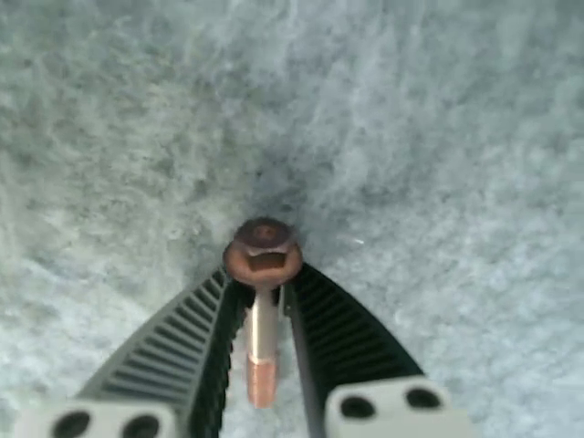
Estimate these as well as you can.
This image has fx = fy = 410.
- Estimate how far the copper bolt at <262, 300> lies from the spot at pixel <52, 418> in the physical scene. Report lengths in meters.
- 0.055 meters.
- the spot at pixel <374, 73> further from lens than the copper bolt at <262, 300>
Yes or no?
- No.
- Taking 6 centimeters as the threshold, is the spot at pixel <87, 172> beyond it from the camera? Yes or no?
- Yes.
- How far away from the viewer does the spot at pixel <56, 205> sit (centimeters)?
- 10.0 centimeters.
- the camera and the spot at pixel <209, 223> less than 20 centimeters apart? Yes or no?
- Yes.
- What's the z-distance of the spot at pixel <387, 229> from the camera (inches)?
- 4.4 inches.
